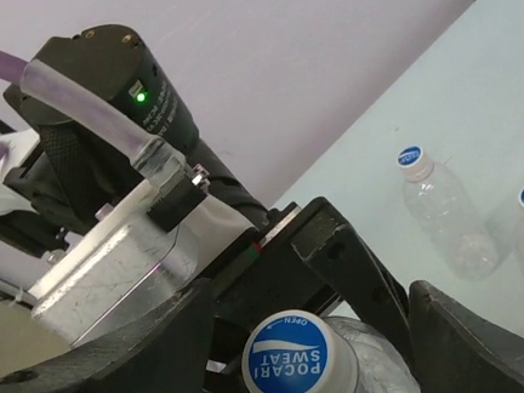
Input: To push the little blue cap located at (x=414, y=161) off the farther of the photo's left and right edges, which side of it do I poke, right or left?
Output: right
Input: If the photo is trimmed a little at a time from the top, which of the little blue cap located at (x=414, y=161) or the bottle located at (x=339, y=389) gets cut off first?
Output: the little blue cap
